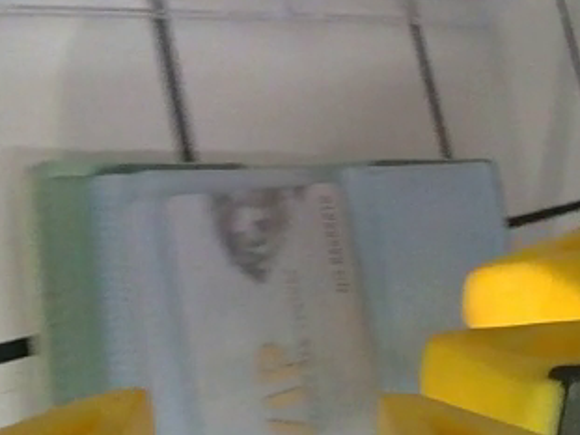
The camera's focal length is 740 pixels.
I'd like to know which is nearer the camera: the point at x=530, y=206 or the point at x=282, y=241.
Going with the point at x=282, y=241.

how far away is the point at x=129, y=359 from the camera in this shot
15.5 cm or so.

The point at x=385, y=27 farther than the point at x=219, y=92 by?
Around 4.6 cm, I think.

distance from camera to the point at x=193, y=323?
It's 16.5 cm away.

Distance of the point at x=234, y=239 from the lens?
Maybe 17.5 cm.

